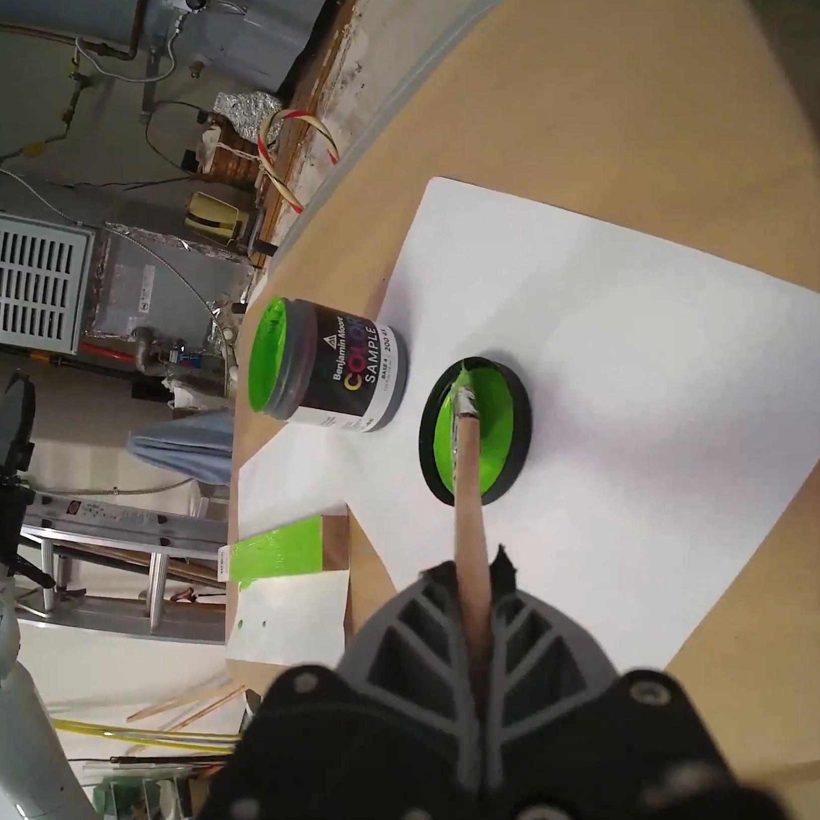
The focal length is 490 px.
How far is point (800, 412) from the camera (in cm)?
13.4
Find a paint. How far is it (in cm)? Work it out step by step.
Position in the image: (325, 366)
Endpoints: (315, 424), (340, 311)
Size in pixels = √((340 − 315)² + (424 − 311)²) = 116 px
Physical size ≈ 6.7 cm
Distance from the camera = focal length × physical size / size in pixels = 490 × 6.7 / 116 = 28.3 cm
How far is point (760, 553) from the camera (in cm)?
13.8
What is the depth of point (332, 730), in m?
0.07
